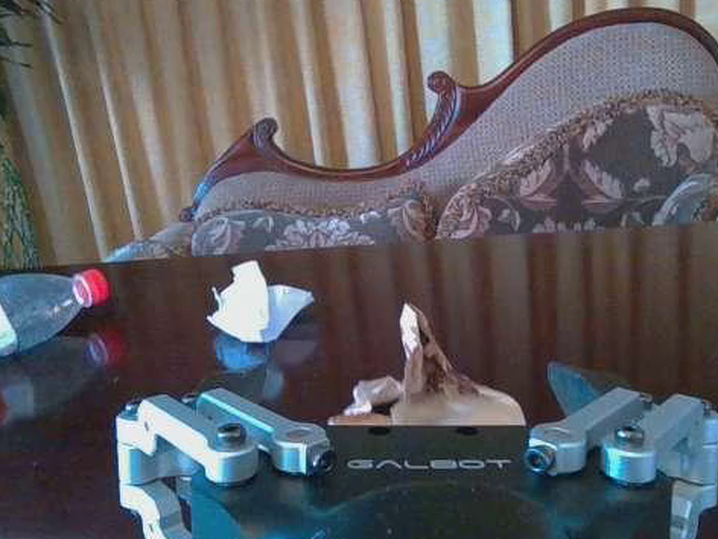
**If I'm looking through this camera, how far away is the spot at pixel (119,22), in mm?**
2414 mm

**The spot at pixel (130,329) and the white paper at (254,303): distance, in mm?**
140 mm

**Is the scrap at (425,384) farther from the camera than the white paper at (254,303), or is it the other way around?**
the white paper

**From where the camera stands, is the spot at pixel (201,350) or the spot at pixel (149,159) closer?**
the spot at pixel (201,350)

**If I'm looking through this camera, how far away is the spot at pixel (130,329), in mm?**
530 mm

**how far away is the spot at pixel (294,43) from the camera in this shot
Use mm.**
2305 mm

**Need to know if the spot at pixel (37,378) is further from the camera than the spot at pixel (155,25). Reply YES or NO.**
NO

